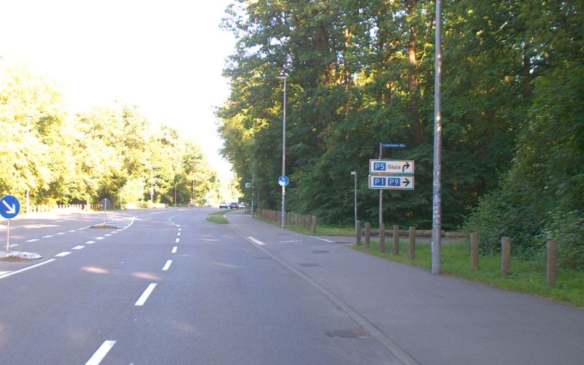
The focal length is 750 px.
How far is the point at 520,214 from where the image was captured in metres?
20.5

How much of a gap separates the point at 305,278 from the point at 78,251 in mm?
9472

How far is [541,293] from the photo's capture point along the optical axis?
12321 mm

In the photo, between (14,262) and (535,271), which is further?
(14,262)

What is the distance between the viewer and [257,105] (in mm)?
57077

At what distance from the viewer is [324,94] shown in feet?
154

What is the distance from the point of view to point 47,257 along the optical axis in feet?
64.2

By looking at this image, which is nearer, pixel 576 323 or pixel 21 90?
pixel 576 323

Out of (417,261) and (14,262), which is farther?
(417,261)

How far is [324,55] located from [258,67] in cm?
1039

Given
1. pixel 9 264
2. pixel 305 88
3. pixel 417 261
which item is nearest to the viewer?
pixel 9 264

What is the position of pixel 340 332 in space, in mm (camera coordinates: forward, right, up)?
(9294, 601, -1779)

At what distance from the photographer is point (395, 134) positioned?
45.5 metres

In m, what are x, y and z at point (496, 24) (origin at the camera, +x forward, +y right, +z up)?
(21.81, 5.83, 4.32)

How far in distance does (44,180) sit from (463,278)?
6019 cm

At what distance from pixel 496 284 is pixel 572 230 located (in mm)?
1943

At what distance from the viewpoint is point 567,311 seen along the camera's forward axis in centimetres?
1071

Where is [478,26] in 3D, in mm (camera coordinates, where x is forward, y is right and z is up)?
(19935, 4880, 3912)

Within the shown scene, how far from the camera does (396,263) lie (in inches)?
752

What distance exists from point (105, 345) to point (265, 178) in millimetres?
60449

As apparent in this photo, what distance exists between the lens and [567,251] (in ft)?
43.9

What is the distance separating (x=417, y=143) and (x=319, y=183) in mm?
7057

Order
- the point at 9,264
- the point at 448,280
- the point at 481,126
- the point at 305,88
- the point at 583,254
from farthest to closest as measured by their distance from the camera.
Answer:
the point at 305,88, the point at 481,126, the point at 9,264, the point at 448,280, the point at 583,254
